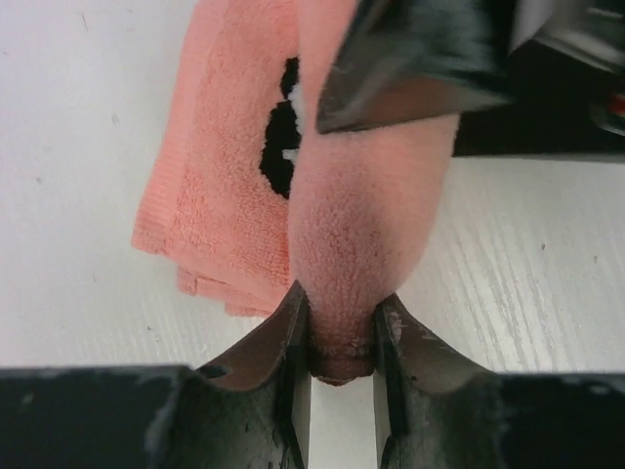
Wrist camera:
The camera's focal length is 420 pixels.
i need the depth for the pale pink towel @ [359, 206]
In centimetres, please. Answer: 11.9
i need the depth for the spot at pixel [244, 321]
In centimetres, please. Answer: 17.7
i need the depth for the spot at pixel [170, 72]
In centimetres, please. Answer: 18.2
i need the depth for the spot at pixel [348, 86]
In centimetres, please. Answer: 10.1
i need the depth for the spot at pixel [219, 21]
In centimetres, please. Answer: 15.3
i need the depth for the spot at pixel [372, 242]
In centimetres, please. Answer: 12.0
